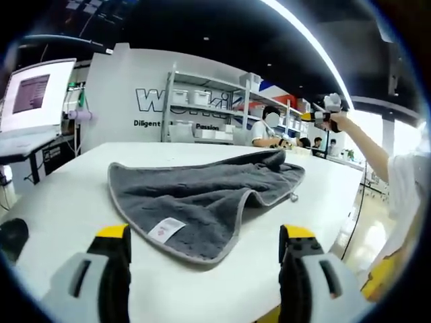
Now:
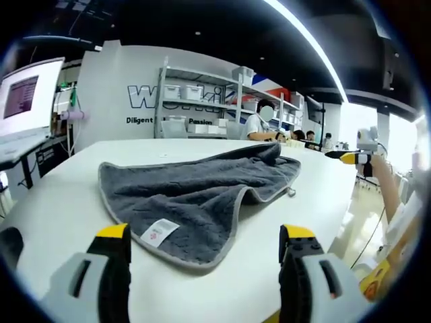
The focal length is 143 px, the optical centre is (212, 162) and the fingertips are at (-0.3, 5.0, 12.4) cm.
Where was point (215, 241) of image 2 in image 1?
[218, 240]
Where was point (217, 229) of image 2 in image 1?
[221, 229]
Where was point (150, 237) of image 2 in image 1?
[157, 233]
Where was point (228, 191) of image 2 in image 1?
[233, 194]
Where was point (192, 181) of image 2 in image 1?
[199, 184]
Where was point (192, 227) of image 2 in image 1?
[198, 226]
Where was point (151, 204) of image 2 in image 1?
[159, 204]
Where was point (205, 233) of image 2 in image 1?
[210, 231]
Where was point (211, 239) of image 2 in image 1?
[215, 238]
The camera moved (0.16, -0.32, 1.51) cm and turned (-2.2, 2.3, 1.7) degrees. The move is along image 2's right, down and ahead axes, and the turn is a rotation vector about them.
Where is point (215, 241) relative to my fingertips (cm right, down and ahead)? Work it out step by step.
In image 1: (218, 240)
Lens distortion: too large to triangulate
Estimated depth ≈ 16.7 cm
Right of the camera ≈ 0.4 cm
Down from the camera ≈ 10.4 cm
From the fingertips = (right, down, depth) - fingertips = (0.4, 10.4, 16.7) - (-0.3, 5.0, 12.4) = (0.7, 5.4, 4.3) cm
Between the fingers? no
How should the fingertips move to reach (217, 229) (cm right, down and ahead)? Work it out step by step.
In image 1: (221, 229)
Lens distortion: small
Corrected for the turn = (221, 229) rotated by (2.2, -2.3, -1.7) degrees = (217, 222)
Parallax in y = 222 - 229 = -7 px, too small to triangulate
Estimated depth ≈ 18.9 cm
Right of the camera ≈ 0.7 cm
Down from the camera ≈ 9.6 cm
From the fingertips = (right, down, depth) - fingertips = (0.7, 9.6, 18.9) - (-0.3, 5.0, 12.4) = (1.0, 4.6, 6.5) cm
Between the fingers? no
